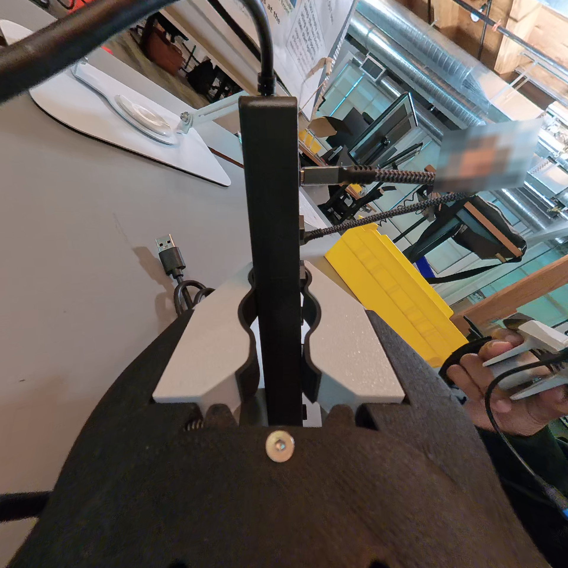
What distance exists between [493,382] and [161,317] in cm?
30.0

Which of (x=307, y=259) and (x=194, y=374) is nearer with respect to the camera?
(x=194, y=374)

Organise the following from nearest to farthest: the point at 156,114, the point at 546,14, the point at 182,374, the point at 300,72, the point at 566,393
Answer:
1. the point at 182,374
2. the point at 566,393
3. the point at 300,72
4. the point at 156,114
5. the point at 546,14

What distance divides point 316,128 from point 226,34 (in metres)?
2.722

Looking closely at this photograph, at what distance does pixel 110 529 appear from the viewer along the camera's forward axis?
4.0 centimetres

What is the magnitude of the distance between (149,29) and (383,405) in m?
4.755

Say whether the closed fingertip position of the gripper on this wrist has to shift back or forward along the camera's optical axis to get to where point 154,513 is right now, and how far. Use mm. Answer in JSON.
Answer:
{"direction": "back", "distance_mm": 111}

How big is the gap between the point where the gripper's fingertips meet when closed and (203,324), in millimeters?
78

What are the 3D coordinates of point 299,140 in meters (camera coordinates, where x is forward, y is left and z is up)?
(2.564, -0.170, 1.539)

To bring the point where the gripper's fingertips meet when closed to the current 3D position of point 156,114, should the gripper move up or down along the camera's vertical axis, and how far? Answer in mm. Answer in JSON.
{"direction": "up", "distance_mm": 219}

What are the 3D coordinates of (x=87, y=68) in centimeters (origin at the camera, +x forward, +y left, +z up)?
(28.1, 23.2, 25.4)

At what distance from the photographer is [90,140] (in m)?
0.219

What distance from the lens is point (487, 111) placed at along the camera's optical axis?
3761mm

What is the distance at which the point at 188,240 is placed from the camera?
0.740 feet

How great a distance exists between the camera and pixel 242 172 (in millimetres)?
473

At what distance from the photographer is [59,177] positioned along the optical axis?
0.171 m

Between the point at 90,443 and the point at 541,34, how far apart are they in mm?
5519

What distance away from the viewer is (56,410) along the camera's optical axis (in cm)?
9.9

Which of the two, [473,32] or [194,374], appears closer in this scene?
[194,374]

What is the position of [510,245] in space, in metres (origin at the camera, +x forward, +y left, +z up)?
(1.355, -1.289, 0.220)

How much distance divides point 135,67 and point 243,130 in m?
3.757

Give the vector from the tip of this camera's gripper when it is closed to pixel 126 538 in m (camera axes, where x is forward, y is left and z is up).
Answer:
(-0.114, 0.026, -0.056)

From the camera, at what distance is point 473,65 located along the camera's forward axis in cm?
359.3

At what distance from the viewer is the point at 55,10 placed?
209.2 cm

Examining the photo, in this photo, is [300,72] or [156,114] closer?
[300,72]

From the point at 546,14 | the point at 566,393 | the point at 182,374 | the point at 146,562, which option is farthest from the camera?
the point at 546,14

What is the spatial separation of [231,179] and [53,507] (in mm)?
425
